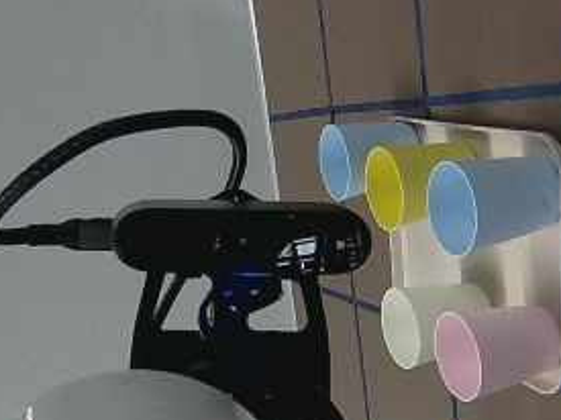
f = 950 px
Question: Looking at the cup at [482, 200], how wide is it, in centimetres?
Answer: 6.5 cm

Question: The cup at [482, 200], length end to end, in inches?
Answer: 4.0 in

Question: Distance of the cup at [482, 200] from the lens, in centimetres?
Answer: 71.2 cm

